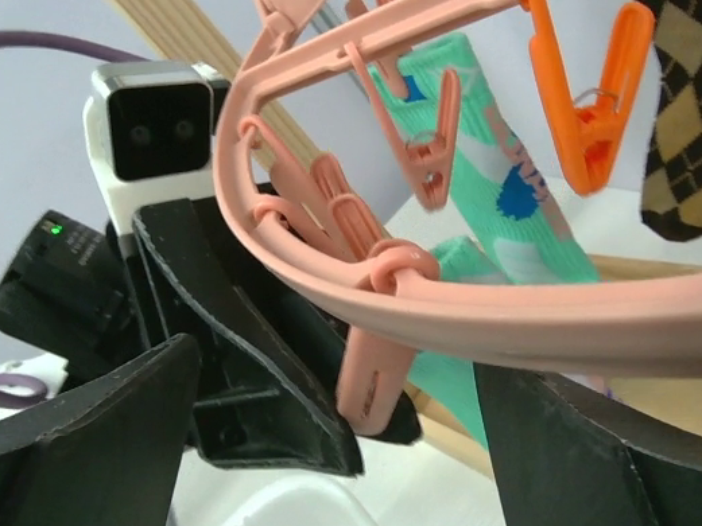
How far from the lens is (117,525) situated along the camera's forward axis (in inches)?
3.75

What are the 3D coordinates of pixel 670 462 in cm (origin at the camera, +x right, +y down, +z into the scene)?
(4.0, 2.5, 6.5)

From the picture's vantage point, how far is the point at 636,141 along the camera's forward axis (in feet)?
1.816

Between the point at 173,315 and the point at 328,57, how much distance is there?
107 millimetres

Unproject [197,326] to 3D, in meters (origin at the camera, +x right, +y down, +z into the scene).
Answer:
(-0.058, 0.024, 0.199)

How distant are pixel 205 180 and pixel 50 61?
60.4 centimetres

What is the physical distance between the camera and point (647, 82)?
1.578 ft

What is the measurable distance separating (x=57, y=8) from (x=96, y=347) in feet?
1.951

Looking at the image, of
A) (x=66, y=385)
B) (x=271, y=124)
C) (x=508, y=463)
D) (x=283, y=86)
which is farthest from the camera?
(x=271, y=124)

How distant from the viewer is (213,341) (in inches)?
7.88

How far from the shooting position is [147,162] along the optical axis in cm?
22.0

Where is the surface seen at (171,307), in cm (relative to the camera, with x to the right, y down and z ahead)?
(-6.7, 1.7, 19.7)

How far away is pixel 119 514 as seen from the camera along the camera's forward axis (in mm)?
95

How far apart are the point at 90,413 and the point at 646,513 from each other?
0.276ft

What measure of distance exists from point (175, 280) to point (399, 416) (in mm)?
90

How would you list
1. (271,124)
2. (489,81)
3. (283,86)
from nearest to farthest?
(283,86) → (271,124) → (489,81)

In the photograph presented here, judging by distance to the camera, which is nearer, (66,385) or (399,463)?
(66,385)

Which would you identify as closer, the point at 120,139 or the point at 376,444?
the point at 120,139

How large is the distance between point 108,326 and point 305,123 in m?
0.646

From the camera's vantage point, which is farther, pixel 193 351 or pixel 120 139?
pixel 120 139

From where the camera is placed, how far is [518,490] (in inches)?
4.42

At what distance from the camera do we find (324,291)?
0.377 ft

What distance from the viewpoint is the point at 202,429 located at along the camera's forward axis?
0.636 ft
